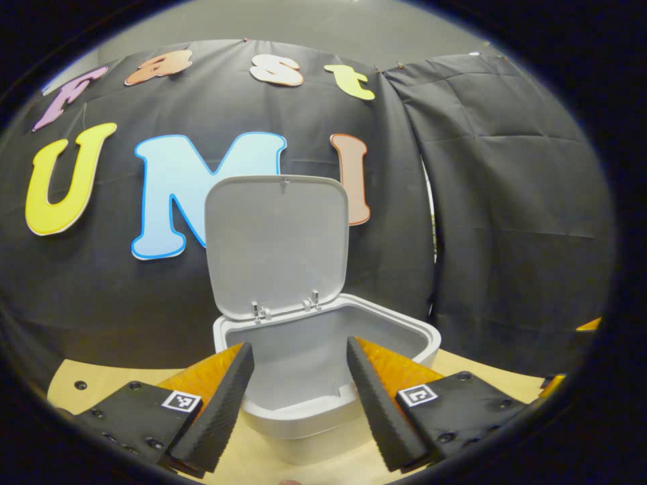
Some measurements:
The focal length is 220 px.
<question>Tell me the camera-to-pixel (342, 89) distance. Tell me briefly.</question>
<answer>Looks like 71 centimetres.</answer>
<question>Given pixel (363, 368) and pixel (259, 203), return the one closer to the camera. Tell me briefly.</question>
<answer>Pixel (363, 368) is in front.</answer>
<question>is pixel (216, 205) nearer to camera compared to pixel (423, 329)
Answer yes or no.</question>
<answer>no</answer>
